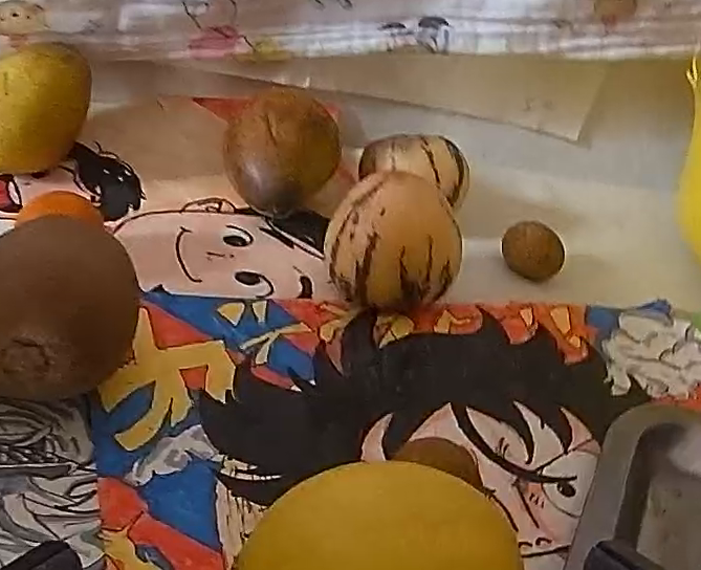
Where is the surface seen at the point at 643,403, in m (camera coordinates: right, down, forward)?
(0.117, 0.046, 0.296)

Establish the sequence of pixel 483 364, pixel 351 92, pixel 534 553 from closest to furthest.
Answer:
pixel 534 553 → pixel 483 364 → pixel 351 92

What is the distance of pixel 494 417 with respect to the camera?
0.870 feet

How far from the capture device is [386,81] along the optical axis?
41.9cm

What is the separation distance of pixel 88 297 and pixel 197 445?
5.4 cm

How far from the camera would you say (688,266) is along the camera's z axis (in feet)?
1.36

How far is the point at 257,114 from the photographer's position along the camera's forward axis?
33.1cm

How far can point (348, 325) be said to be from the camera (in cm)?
29.1

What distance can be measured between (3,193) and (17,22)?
0.273 ft

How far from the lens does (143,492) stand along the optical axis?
0.20 meters

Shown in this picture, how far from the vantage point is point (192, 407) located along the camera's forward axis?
0.23 meters

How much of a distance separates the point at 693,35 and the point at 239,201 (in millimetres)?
288

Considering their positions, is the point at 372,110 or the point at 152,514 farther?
the point at 372,110

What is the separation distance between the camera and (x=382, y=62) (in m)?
0.41

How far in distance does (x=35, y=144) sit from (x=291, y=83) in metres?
0.14

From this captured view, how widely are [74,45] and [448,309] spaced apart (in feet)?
0.70

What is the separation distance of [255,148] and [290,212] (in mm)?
31

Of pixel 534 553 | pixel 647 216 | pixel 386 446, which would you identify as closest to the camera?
pixel 534 553

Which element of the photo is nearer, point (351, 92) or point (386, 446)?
point (386, 446)

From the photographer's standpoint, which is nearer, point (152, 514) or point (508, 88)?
point (152, 514)

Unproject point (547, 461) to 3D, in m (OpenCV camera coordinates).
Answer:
(0.066, 0.058, 0.252)

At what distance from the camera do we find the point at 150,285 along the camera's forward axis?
280mm

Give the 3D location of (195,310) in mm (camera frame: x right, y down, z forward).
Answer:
(-55, 9, 274)
